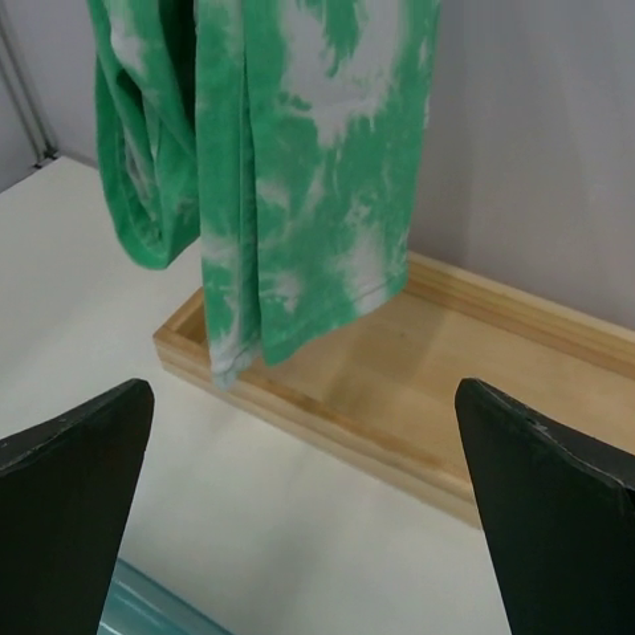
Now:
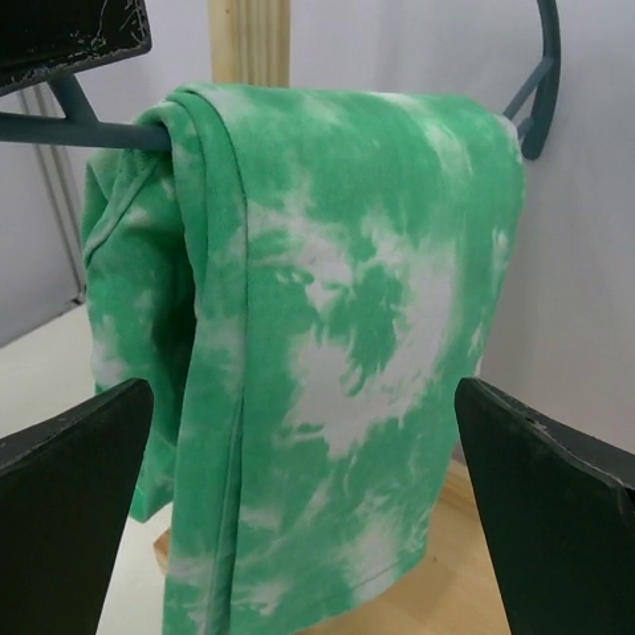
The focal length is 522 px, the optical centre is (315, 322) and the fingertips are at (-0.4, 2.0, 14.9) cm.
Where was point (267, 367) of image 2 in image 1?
[261, 23]
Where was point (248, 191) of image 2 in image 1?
out of view
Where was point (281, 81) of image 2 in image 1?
out of view
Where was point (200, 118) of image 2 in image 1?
out of view
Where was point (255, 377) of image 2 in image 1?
[253, 34]
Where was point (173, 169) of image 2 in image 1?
out of view
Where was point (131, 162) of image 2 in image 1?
out of view
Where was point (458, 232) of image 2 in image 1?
out of view
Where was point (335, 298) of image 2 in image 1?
out of view
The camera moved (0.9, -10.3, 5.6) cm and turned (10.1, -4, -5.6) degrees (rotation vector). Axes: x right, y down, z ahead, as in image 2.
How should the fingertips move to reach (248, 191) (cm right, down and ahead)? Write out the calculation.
Match in image 1: out of view, so can't triangulate
Depth by eye: about 14.9 cm
Right of the camera = (x - centre x) * depth / focal length = (248 - 315) * 14.9 / 522 = -1.9 cm
Down from the camera = (y - centre y) * depth / focal length = (191 - 322) * 14.9 / 522 = -3.7 cm
From the fingertips = (right, down, depth) - fingertips = (-1.9, -3.7, 14.9) - (-0.4, 2.0, 14.9) = (-1.5, -5.7, 0.0) cm
Is that point where the fingertips would close? no
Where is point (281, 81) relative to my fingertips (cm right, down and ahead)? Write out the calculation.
Match in image 1: out of view, so can't triangulate
Depth by eye: about 29.2 cm
Right of the camera = (x - centre x) * depth / focal length = (281 - 315) * 29.2 / 522 = -1.9 cm
Down from the camera = (y - centre y) * depth / focal length = (81 - 322) * 29.2 / 522 = -13.5 cm
From the fingertips = (right, down, depth) - fingertips = (-1.9, -13.5, 29.2) - (-0.4, 2.0, 14.9) = (-1.5, -15.5, 14.3) cm
Is that point where the fingertips would close? no
